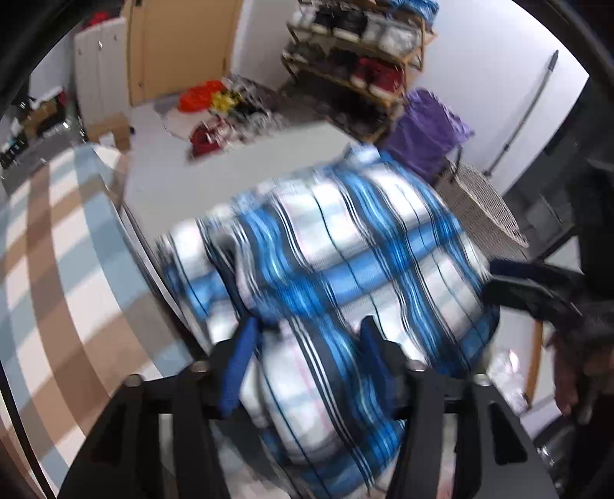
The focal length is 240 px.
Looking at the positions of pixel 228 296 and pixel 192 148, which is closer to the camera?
pixel 228 296

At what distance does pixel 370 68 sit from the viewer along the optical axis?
0.684 metres

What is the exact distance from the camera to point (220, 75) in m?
1.363

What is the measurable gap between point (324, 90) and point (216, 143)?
596 mm

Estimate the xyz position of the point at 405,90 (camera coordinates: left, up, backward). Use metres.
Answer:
(-0.398, 0.701, -0.709)

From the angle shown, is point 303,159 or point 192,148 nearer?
point 303,159

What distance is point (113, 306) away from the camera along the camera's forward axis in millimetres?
173

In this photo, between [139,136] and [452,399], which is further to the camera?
[139,136]

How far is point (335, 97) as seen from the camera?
3.079 feet

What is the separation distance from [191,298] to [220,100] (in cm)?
140.4

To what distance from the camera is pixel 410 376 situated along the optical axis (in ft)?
0.236

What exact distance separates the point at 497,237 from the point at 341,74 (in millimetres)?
886

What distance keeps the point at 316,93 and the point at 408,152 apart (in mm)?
558

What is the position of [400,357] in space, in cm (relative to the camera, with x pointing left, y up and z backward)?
(-3.7, -3.8, -8.4)

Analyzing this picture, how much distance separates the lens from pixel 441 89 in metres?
0.696

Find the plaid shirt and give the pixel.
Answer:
[345,276]

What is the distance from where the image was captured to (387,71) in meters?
0.656

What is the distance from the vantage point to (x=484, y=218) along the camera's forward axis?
543mm
